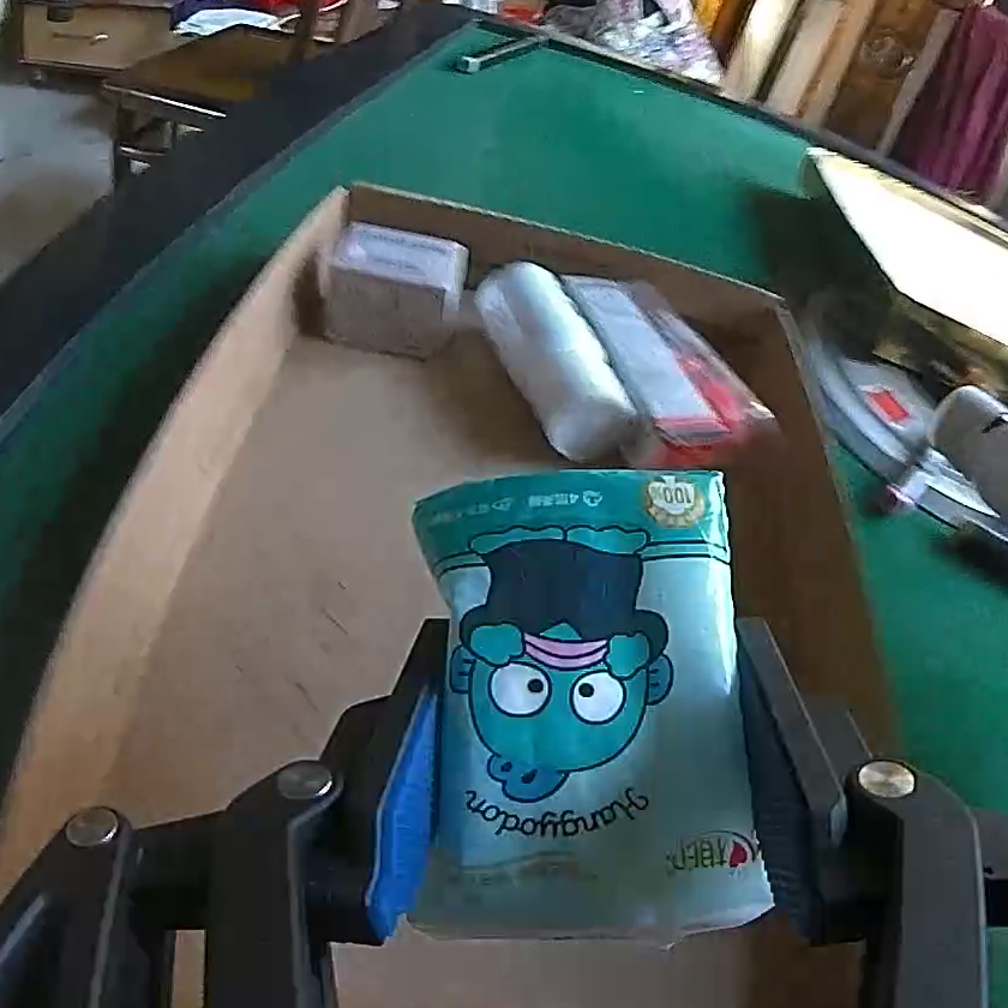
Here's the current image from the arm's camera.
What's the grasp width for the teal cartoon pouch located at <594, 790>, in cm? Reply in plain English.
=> About 4.1 cm, judging by the image.
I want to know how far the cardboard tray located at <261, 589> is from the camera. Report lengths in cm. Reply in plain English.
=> The camera is 19.0 cm from the cardboard tray located at <261, 589>.
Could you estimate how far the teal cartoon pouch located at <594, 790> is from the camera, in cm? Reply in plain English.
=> About 8.9 cm from the camera.
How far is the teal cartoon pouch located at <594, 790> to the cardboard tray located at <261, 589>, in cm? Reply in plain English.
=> Around 13.8 cm.
